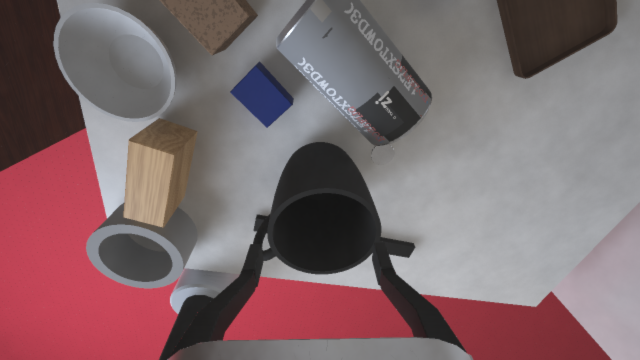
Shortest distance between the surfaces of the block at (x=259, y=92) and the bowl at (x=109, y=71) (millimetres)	42mm
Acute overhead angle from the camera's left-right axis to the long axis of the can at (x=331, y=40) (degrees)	45°
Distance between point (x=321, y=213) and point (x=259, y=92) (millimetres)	145mm
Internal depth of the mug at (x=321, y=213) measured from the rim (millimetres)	100mm
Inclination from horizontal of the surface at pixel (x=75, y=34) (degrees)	67°
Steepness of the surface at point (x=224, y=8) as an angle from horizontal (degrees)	0°
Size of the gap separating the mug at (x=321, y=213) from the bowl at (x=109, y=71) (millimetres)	112mm
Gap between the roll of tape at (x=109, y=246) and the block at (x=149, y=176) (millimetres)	15mm
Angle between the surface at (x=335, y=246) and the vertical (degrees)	1°
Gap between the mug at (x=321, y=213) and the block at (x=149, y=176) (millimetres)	87mm
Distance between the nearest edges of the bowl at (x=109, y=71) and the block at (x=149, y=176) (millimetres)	7mm
